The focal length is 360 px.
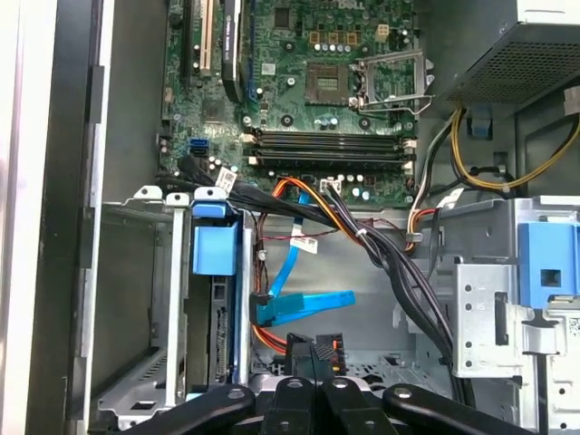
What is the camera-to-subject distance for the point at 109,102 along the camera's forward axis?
19.5 cm

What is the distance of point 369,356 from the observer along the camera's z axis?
1.133ft

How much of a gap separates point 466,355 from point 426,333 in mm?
39

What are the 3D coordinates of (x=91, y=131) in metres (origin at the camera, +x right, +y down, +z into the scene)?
(-0.103, -0.047, 0.187)

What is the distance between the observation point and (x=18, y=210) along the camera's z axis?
0.352 m

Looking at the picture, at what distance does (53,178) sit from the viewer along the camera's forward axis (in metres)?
0.180

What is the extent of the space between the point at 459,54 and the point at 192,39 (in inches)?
9.46

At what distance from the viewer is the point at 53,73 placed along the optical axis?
183 millimetres

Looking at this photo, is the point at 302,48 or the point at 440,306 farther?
the point at 302,48

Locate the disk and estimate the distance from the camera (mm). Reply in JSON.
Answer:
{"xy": [219, 326], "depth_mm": 200}

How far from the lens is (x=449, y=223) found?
272 mm

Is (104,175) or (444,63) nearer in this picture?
(104,175)

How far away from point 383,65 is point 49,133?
296mm

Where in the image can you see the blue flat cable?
(304, 304)

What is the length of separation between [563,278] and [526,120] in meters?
0.224

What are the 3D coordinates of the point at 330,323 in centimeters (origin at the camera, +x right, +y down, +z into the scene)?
(4.1, 10.0, 35.1)

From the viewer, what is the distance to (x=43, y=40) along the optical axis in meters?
0.366

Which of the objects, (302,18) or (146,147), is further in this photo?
(302,18)

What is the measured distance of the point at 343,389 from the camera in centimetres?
11.3
